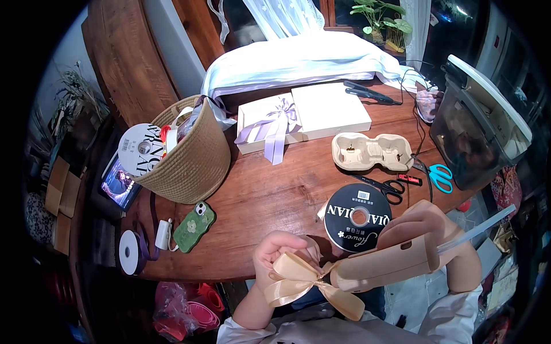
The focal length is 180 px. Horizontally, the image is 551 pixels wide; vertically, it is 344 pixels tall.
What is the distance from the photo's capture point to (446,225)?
116mm

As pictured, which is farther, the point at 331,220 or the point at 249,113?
the point at 249,113

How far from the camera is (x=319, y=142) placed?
0.475 m

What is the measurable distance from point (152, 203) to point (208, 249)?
297 millimetres

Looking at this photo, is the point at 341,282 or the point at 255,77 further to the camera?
the point at 255,77

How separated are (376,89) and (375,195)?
46.2 centimetres

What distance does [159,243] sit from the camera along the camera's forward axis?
1.269 feet

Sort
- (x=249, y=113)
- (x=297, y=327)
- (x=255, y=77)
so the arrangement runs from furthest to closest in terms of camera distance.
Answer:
1. (x=249, y=113)
2. (x=255, y=77)
3. (x=297, y=327)

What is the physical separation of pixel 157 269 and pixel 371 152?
0.712 m

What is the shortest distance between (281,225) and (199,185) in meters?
0.227

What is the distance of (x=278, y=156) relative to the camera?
46.4 centimetres

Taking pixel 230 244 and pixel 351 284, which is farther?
pixel 230 244

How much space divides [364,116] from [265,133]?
0.297m

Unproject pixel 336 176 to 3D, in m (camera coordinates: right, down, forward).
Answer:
(0.113, -0.012, 0.430)

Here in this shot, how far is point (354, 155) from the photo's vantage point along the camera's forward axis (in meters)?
0.441

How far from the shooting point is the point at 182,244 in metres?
0.394

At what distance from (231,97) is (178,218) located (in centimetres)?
42.7

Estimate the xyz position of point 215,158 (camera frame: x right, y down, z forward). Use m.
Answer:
(-0.191, -0.057, 0.416)

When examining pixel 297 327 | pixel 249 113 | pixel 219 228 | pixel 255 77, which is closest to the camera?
pixel 297 327

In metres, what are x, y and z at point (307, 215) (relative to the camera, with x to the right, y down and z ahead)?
(0.038, 0.078, 0.399)

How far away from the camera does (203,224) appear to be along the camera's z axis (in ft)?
1.349

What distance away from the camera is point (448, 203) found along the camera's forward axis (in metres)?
0.343

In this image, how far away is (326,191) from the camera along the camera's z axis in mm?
415
